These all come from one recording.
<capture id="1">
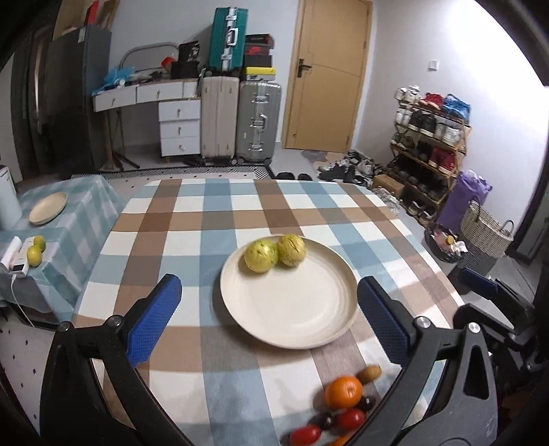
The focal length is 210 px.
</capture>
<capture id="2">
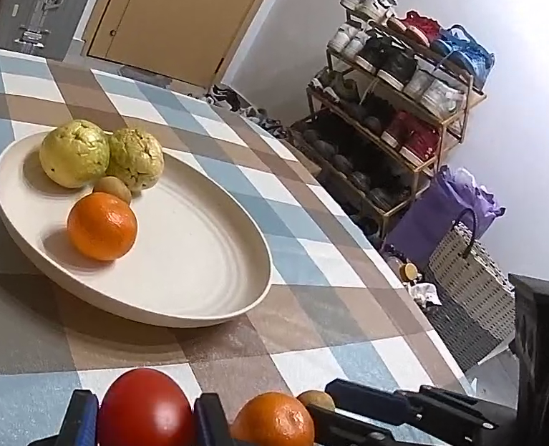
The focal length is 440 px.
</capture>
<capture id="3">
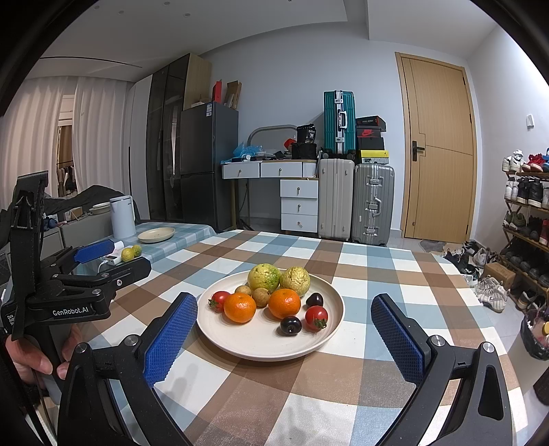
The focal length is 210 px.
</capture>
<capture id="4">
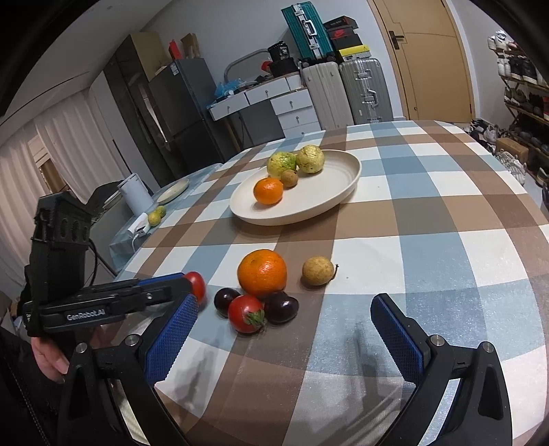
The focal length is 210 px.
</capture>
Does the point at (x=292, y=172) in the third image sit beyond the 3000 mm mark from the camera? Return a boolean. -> false
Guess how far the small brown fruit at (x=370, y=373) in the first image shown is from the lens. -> Looking through the camera, the small brown fruit at (x=370, y=373) in the first image shown is about 174 mm away.
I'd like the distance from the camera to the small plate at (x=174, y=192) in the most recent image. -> The small plate at (x=174, y=192) in the most recent image lies at roughly 906 mm from the camera.
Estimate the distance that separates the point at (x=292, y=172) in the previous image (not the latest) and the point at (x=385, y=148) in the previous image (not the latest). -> The point at (x=292, y=172) in the previous image (not the latest) and the point at (x=385, y=148) in the previous image (not the latest) sit about 1066 mm from each other.
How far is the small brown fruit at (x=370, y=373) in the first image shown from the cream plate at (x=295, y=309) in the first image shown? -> As the crow flies, the small brown fruit at (x=370, y=373) in the first image shown to the cream plate at (x=295, y=309) in the first image shown is 137 mm.
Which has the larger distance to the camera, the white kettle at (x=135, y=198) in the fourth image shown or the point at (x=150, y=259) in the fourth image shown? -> Looking at the white kettle at (x=135, y=198) in the fourth image shown and the point at (x=150, y=259) in the fourth image shown, the one further back is the white kettle at (x=135, y=198) in the fourth image shown.
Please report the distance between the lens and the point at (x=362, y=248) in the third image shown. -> The picture puts the point at (x=362, y=248) in the third image shown at a depth of 536 mm.
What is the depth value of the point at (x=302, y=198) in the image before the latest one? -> From the lens, the point at (x=302, y=198) in the image before the latest one is about 1857 mm away.
